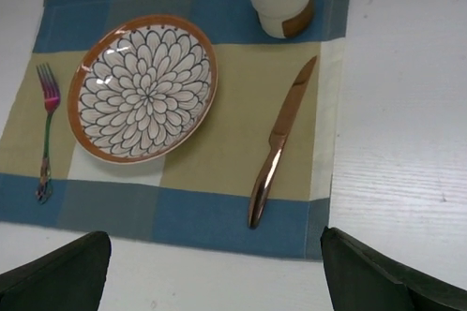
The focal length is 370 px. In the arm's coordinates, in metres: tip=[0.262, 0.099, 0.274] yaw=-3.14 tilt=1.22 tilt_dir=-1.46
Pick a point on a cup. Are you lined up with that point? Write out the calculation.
Cup: at (287, 5)
Going straight down, the gripper lands at: (292, 285)
Error right in the picture ≈ 0.022 m
Error up in the picture ≈ 0.290 m
Picture right, in the arm's axes = (cos(yaw), sin(yaw)) = (cos(-3.14), sin(-3.14)) = (-1.000, -0.002)
Picture up, in the arm's axes = (-sin(yaw), cos(yaw)) = (0.002, -1.000)
Move = error right * picture right + error up * picture up = 0.022 * (-1.000, -0.002) + 0.290 * (0.002, -1.000) = (-0.021, -0.290) m
Target = tip + move = (0.262, 0.099) + (-0.021, -0.290) = (0.241, -0.191) m
Distance to move = sqrt((-0.021)^2 + (-0.290)^2) = 0.291 m
Lined up (within 0.02 m)? 0.291 >= 0.02, so no
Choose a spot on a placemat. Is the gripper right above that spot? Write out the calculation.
Placemat: at (185, 199)
Going straight down, the gripper lands at: (292, 285)
Error right in the picture ≈ -0.117 m
Error up in the picture ≈ 0.101 m
Picture right, in the arm's axes = (cos(yaw), sin(yaw)) = (cos(-3.14), sin(-3.14)) = (-1.000, -0.002)
Picture up, in the arm's axes = (-sin(yaw), cos(yaw)) = (0.002, -1.000)
Move = error right * picture right + error up * picture up = -0.117 * (-1.000, -0.002) + 0.101 * (0.002, -1.000) = (0.117, -0.101) m
Target = tip + move = (0.262, 0.099) + (0.117, -0.101) = (0.379, -0.002) m
Distance to move = sqrt(0.117^2 + (-0.101)^2) = 0.155 m
Lined up (within 0.02 m)? 0.155 >= 0.02, so no
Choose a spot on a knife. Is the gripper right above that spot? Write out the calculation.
Knife: at (287, 114)
Going straight down, the gripper lands at: (292, 285)
Error right in the picture ≈ 0.008 m
Error up in the picture ≈ 0.189 m
Picture right, in the arm's axes = (cos(yaw), sin(yaw)) = (cos(-3.14), sin(-3.14)) = (-1.000, -0.002)
Picture up, in the arm's axes = (-sin(yaw), cos(yaw)) = (0.002, -1.000)
Move = error right * picture right + error up * picture up = 0.008 * (-1.000, -0.002) + 0.189 * (0.002, -1.000) = (-0.008, -0.189) m
Target = tip + move = (0.262, 0.099) + (-0.008, -0.189) = (0.254, -0.090) m
Distance to move = sqrt((-0.008)^2 + (-0.189)^2) = 0.189 m
Lined up (within 0.02 m)? 0.189 >= 0.02, so no
